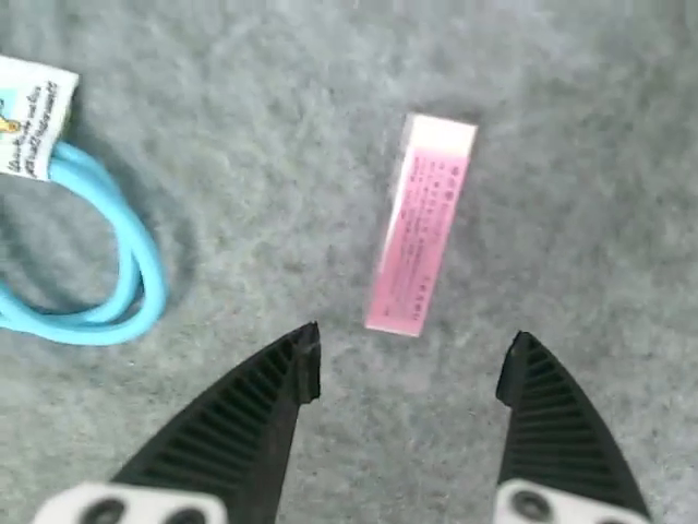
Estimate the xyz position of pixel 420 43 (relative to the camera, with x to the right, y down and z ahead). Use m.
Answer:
(0.016, -0.059, 0.132)

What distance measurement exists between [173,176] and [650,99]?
0.137m

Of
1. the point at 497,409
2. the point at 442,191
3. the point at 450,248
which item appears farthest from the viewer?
the point at 497,409

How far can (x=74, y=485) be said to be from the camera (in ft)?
0.554

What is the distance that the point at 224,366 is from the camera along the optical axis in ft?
0.518

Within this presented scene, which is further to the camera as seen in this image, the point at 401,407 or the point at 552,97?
the point at 401,407

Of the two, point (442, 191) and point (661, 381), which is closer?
point (442, 191)

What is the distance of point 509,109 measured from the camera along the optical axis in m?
0.139

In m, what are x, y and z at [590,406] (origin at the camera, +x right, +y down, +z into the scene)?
(0.046, 0.029, 0.098)

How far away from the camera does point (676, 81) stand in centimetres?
13.9

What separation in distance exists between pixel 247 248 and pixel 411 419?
81 mm

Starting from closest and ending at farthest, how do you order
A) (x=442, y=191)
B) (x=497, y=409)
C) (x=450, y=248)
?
(x=442, y=191), (x=450, y=248), (x=497, y=409)

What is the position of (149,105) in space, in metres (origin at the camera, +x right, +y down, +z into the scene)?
(-0.056, -0.042, 0.133)

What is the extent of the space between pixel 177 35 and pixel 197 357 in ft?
0.307

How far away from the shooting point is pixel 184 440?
0.088 metres

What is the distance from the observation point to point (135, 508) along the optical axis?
0.071m

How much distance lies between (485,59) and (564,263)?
0.066 meters

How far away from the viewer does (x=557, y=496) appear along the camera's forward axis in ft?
0.242

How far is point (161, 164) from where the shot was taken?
0.451 ft

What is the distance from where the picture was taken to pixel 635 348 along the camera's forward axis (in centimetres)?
16.5

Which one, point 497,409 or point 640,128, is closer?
point 640,128

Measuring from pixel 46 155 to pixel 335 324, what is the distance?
93 mm

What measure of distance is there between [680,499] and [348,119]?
0.191 metres
